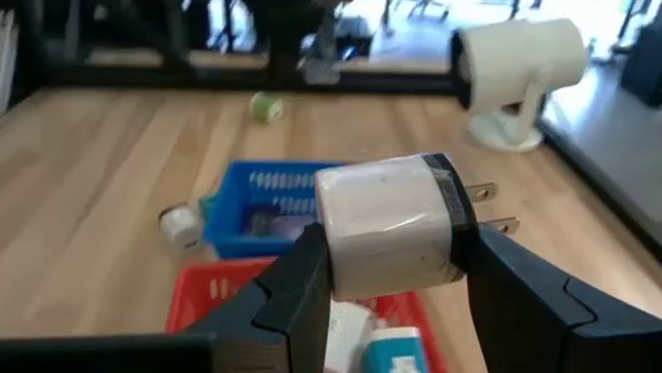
<question>Does the white cylinder near 512,53 appear somewhere other than right of the photo's centre?</question>
<answer>no</answer>
<question>If a lamp at the camera lit two equally pale objects, which would get less light, the white cylinder near 512,53 or the charger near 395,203?</question>
<answer>the white cylinder</answer>
<question>Subtracting the camera distance of the charger from that of the white cylinder near 512,53, is the result negative or positive?</question>
<answer>positive</answer>
<question>Numbering the items starting from the image's left edge, which gets number 1, the white cylinder near 512,53 or the charger?</question>
<answer>the charger</answer>
